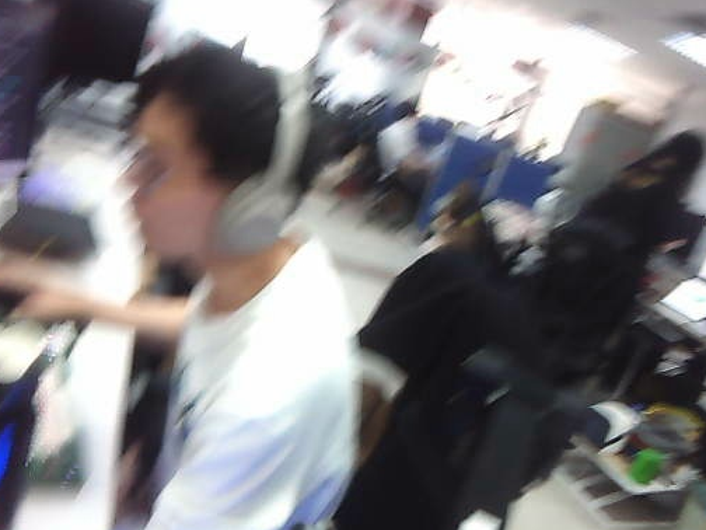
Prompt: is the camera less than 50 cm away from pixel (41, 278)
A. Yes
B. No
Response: B. No

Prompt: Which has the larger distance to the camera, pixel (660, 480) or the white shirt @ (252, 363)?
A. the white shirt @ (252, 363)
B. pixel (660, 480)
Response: B. pixel (660, 480)

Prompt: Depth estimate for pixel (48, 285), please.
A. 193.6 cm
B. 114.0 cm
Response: B. 114.0 cm

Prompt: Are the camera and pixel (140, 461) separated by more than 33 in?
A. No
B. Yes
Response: B. Yes

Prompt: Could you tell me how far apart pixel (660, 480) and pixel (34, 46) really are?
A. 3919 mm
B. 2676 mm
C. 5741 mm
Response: B. 2676 mm

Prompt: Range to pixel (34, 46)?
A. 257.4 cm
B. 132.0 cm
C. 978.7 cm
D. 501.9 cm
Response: B. 132.0 cm

